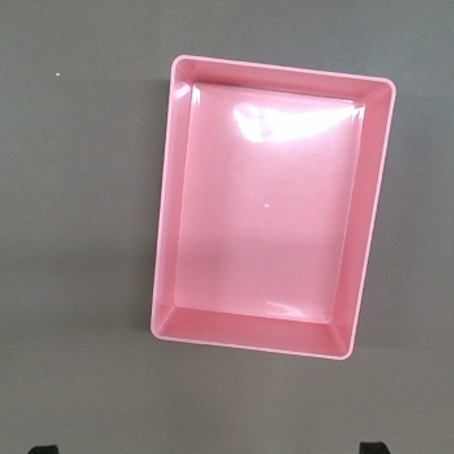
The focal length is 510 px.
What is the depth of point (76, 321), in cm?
70.5
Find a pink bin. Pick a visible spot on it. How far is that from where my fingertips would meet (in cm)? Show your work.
Where the fingertips would meet: at (210, 452), depth: about 16.4 cm
Pink bin: at (276, 148), depth: about 64.8 cm
Forward = object depth - fingertip depth = 64.8 - 16.4 = 48.4 cm
Right of the fingertips: about 5.3 cm
Down from the fingertips: about -21.2 cm
Straight-line distance = sqrt(forward^2 + right^2 + down^2) = sqrt(48.4^2 + 5.3^2 + (-21.2)^2) = 53.1 cm
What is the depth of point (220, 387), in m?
0.721
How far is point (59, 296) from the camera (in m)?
0.698
